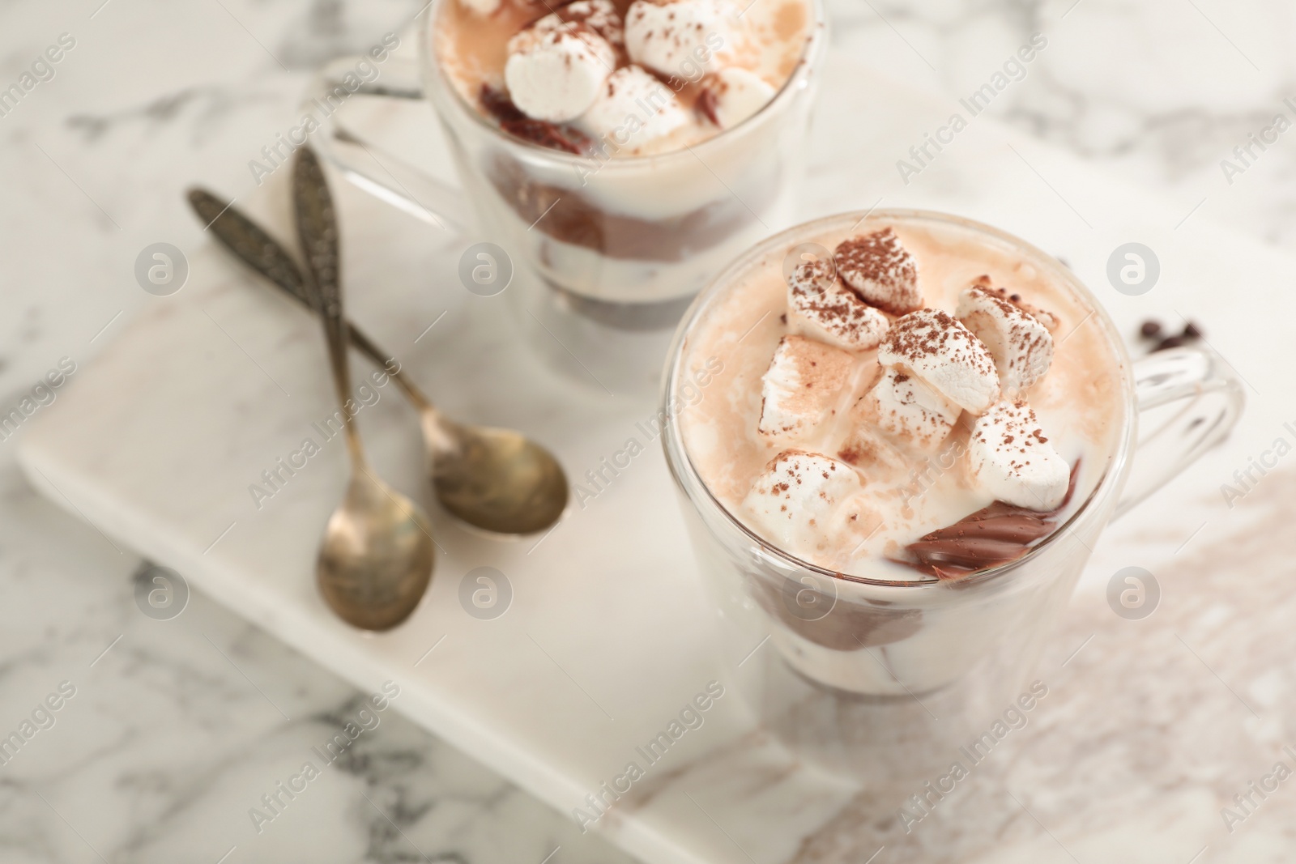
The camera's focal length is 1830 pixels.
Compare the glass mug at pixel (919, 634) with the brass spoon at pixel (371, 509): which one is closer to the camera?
The glass mug.
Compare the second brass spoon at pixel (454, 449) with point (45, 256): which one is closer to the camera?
The second brass spoon at pixel (454, 449).
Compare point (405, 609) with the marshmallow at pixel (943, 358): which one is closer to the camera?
The marshmallow at pixel (943, 358).
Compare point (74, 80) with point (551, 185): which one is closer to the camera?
Point (551, 185).
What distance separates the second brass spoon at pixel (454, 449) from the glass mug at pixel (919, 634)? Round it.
~14 cm.
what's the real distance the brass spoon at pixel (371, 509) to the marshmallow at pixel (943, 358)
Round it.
~16 cm.
